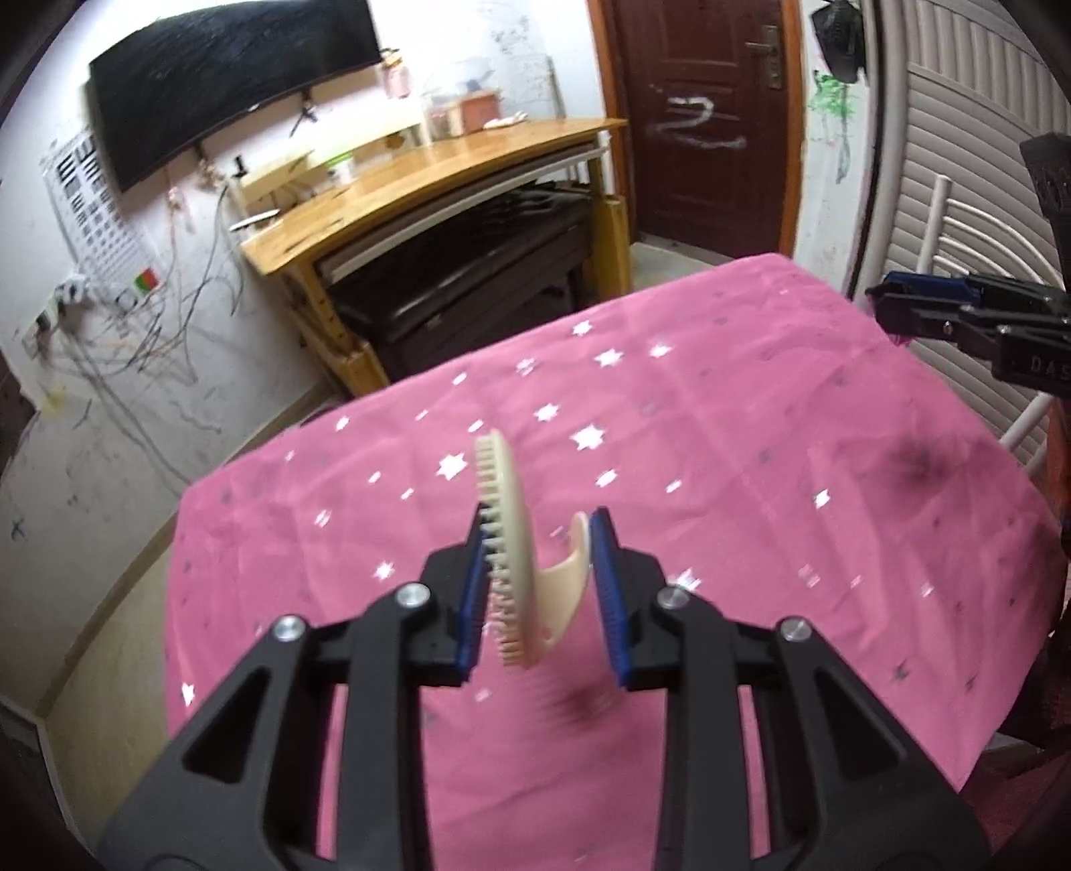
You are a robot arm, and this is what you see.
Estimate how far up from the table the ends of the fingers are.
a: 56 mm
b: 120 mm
a
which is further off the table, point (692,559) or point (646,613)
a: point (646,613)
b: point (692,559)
a
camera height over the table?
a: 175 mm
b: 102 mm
a
